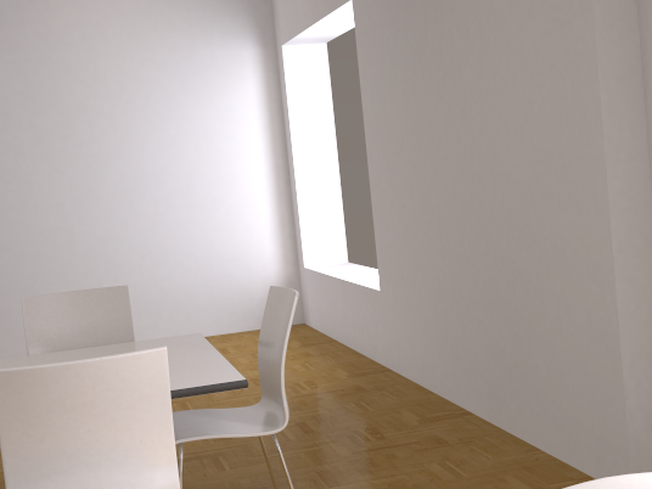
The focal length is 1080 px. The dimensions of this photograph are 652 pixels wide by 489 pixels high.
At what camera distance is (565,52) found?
424 cm

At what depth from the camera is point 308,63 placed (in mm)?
9376

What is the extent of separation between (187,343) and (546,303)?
155 centimetres

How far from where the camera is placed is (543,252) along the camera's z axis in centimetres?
464

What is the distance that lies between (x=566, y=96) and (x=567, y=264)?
69 centimetres

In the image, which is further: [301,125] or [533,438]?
[301,125]

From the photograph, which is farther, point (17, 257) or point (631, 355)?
point (17, 257)

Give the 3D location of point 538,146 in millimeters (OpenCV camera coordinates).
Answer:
(905, -417, 4573)

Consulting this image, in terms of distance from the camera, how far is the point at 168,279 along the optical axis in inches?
370

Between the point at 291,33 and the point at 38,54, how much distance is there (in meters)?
2.13

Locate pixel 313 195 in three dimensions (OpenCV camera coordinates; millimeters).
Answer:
(-110, -431, 9435)

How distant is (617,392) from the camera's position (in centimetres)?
414

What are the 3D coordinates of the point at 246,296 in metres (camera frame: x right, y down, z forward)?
(-0.70, 0.46, 9.57)

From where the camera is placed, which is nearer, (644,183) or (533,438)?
(644,183)

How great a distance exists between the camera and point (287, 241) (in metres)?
9.63

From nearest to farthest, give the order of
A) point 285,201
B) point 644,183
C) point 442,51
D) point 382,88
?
1. point 644,183
2. point 442,51
3. point 382,88
4. point 285,201

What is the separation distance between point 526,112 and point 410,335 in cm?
232

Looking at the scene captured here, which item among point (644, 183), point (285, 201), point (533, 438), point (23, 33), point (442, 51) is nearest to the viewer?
point (644, 183)

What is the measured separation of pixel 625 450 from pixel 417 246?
2.40 m

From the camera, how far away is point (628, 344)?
408 cm

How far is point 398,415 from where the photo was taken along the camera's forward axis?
585 cm

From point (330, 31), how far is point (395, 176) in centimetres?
245

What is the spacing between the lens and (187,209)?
9411 mm
